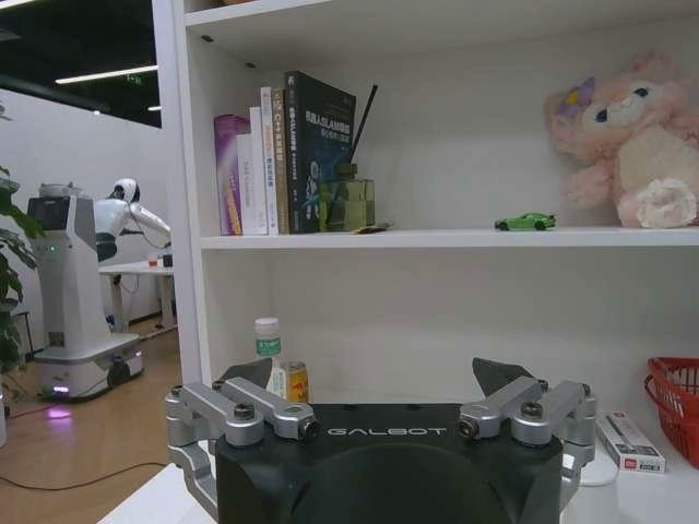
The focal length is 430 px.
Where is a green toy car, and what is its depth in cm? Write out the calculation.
Location: (530, 221)
Opposite edges: (495, 222), (555, 221)
Size in the image = sqrt((555 - 495)^2 + (222 - 221)^2) = 60 px
Physical size: about 8.0 cm
Depth = focal length * physical size / size in the image = 430 * 8.0 / 60 = 57.3 cm
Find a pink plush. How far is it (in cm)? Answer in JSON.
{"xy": [627, 124], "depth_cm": 62.3}
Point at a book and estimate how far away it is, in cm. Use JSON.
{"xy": [319, 109], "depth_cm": 73.2}
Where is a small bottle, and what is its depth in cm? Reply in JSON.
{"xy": [268, 341], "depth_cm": 71.3}
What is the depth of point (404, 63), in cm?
80.2
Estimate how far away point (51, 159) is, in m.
3.851
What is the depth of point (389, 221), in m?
0.850
